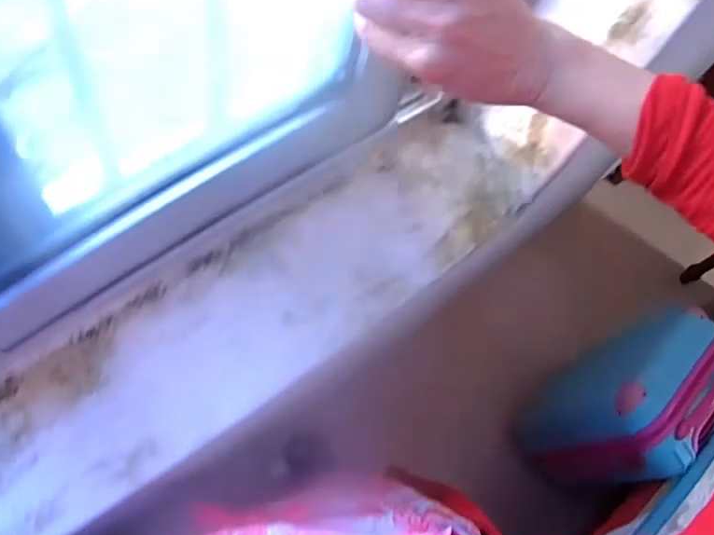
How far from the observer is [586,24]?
377mm

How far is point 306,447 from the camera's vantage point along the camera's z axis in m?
1.20

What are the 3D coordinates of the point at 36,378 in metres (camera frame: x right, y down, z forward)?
(-0.250, 0.092, 0.397)

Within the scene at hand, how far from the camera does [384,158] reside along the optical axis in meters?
0.53

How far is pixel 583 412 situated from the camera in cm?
104.6

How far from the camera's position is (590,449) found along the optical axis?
3.365ft

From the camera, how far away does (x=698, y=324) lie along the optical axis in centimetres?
108.9

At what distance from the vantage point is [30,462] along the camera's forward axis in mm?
373

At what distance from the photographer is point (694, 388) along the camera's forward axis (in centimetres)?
90.9

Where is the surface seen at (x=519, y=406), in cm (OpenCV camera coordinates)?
(34.5, 30.0, 116.9)

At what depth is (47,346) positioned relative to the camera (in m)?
0.40
